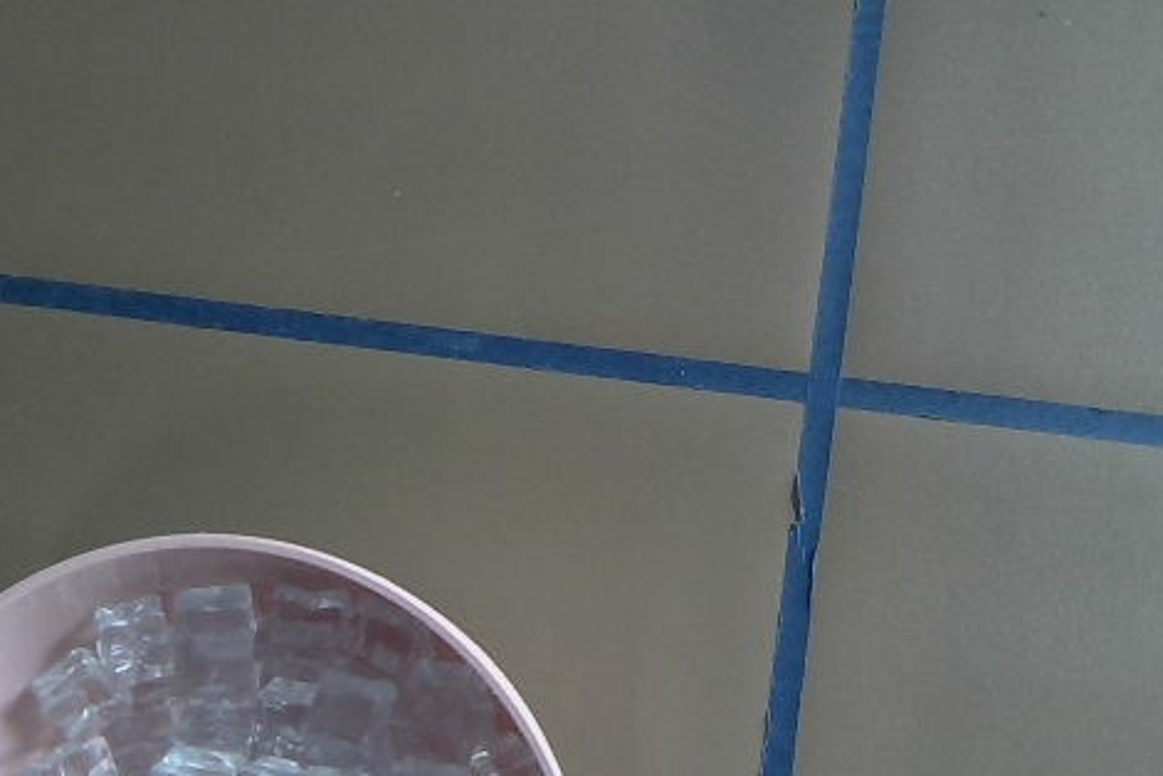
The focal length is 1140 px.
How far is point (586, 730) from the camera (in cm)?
37.3
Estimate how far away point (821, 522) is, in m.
0.38
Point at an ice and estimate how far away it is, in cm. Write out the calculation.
Pixel: (72, 690)
Opposite edges: (53, 664), (100, 728)
Apparent span = sqrt((100 - 53)^2 + (728 - 664)^2) = 79 px
True span: about 2.3 cm
Distance = focal length * true span / apparent span = 1140 * 2.3 / 79 = 33.2 cm
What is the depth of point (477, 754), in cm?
32.5
